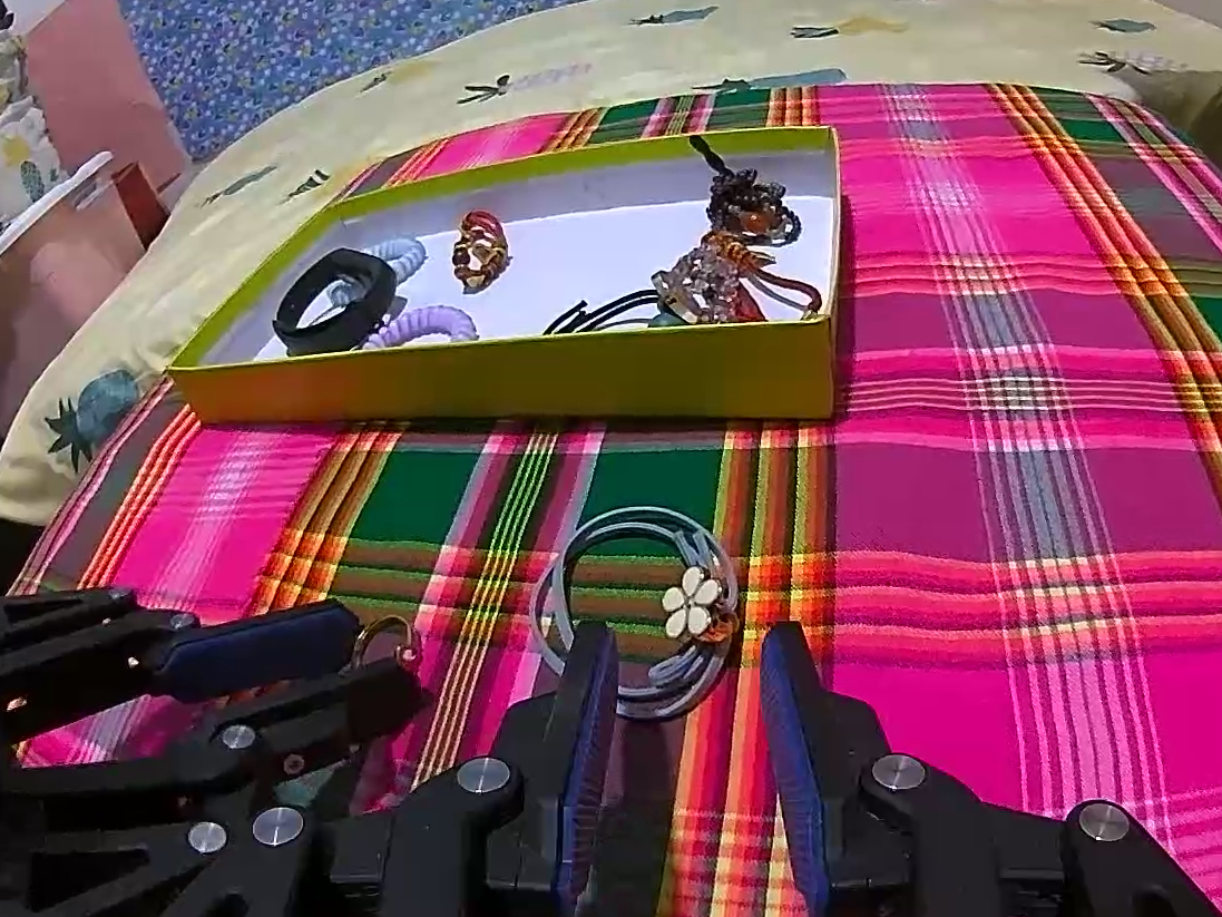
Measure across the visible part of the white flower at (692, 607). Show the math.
Actual size ≈ 1.5 cm
Opposite edges: (692, 566), (692, 636)
Size in the image = 636 - 566 = 70 px
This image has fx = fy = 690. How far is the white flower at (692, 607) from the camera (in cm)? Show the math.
Distance = focal length * actual size / size in the image = 690 * 1.5 / 70 = 14.8 cm
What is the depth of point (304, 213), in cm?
64.5
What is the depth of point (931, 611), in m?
0.144
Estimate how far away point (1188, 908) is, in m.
0.048
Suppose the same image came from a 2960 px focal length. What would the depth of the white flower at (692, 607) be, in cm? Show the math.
Distance = focal length * actual size / size in the image = 2960 * 1.5 / 70 = 63.4 cm
